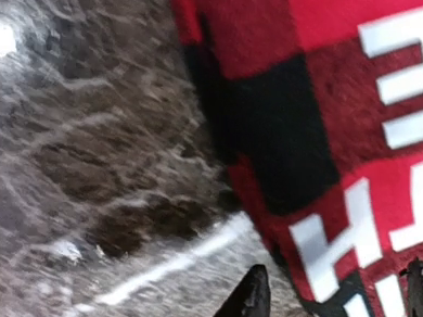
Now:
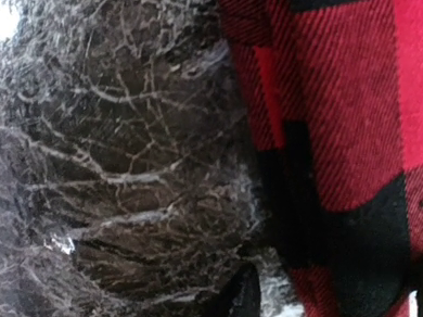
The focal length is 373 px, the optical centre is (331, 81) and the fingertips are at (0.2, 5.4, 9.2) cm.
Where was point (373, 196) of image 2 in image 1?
[270, 68]
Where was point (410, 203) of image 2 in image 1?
[316, 85]
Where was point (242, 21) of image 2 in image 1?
out of view
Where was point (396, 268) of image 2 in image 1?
[318, 159]
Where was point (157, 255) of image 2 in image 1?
[109, 156]
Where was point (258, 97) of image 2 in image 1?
[177, 0]
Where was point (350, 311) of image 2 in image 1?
[274, 196]
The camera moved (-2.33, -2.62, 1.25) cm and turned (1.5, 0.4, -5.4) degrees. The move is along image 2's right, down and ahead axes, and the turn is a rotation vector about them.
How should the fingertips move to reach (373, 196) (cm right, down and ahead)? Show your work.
In image 1: (270, 68)
Lens distortion: small
With the camera's turn undone = (270, 68) rotated by (-1.5, -0.4, 5.4) degrees = (268, 72)
Disparity in y = 72 − 196 = -124 px
Pixels from centre = 72 − 81 = -9 px
Depth = (focal length × move down − pixels from centre × move ahead) ÷ disparity = (373 × (-2.62) − (-9) × 1.25) ÷ (-124) = (-977.26 − (-11.25)) ÷ (-124) = -966.01 ÷ (-124) = 7.8 cm
Right of the camera = (x − centre x) × depth ÷ focal length = (373 − 331) × 7.8 ÷ 373 = 0.9 cm
Down from the camera = (y − centre y) × depth ÷ focal length = (196 − 81) × 7.8 ÷ 373 = 2.4 cm
Offset = (right, down, depth) − fingertips = (0.9, 2.4, 7.8) − (0.2, 5.4, 9.2) = (0.7, -3.0, -1.4) cm
Between the fingers? no
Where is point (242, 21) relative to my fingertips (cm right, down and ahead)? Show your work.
In image 1: out of view, so can't triangulate
Depth ≈ 7.3 cm
Right of the camera = (x − centre x) × depth ÷ focal length = (242 − 331) × 7.3 ÷ 373 = -1.7 cm
Down from the camera = (y − centre y) × depth ÷ focal length = (21 − 81) × 7.3 ÷ 373 = -1.2 cm
Offset = (right, down, depth) − fingertips = (-1.7, -1.2, 7.3) − (0.2, 5.4, 9.2) = (-1.9, -6.6, -1.9) cm
Between the fingers? no
